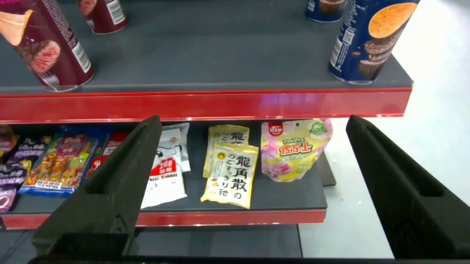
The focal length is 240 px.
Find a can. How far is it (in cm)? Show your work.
Pixel: (376, 19)
Endpoints: (343, 20), (393, 47)
Apparent span = sqrt((393 - 343)^2 + (47 - 20)^2) = 57 px
Physical span ≈ 6.6 cm
Distance = focal length * physical span / apparent span = 240 * 6.6 / 57 = 27.8 cm
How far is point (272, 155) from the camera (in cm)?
63.6
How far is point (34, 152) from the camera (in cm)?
74.6
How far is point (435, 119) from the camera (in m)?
1.544
